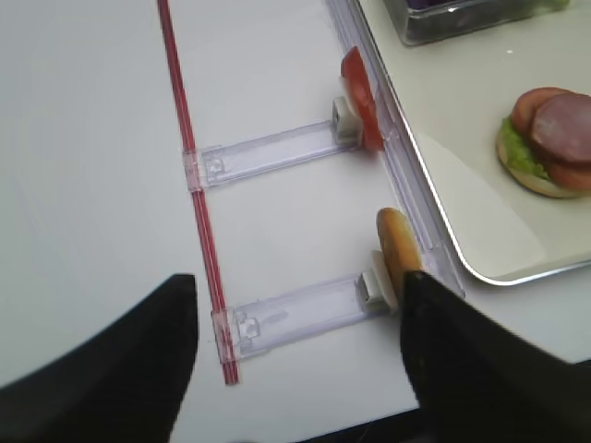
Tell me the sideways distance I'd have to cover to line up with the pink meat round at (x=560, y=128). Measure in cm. 20.1 cm right
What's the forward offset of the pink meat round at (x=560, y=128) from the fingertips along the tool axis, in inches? about 9.3 in
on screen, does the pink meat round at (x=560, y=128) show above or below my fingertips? above
